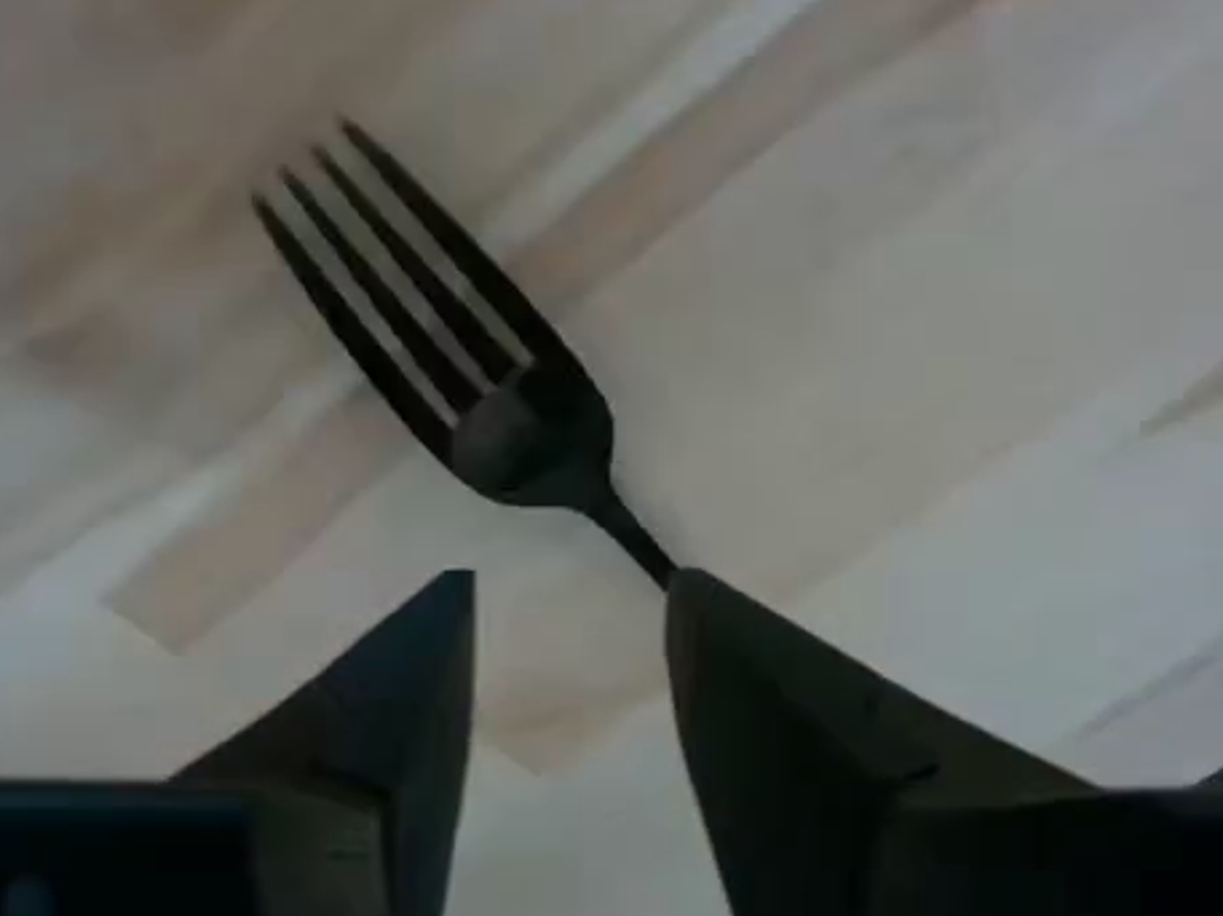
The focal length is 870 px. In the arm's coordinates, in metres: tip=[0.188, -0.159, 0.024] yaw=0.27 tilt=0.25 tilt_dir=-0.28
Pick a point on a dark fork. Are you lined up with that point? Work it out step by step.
Dark fork: pixel (525, 437)
Spot straight below the gripper: (534, 510)
Error right in the image ≈ -0.001 m
Error up in the image ≈ 0.014 m
Image right, in the arm's axes = (cos(yaw), sin(yaw)) = (cos(0.27), sin(0.27)) = (0.964, 0.267)
Image up, in the arm's axes = (-sin(yaw), cos(yaw)) = (-0.267, 0.964)
Move = error right × image right + error up × image up = -0.001 × (0.964, 0.267) + 0.014 × (-0.267, 0.964) = (-0.005, 0.013) m
Target = tip + move = (0.188, -0.159) + (-0.005, 0.013) = (0.183, -0.146) m
Length of the move = √((-0.005)² + 0.013²) = 0.014 m
Lined up (within 0.02 m)? 0.014 < 0.02, so yes
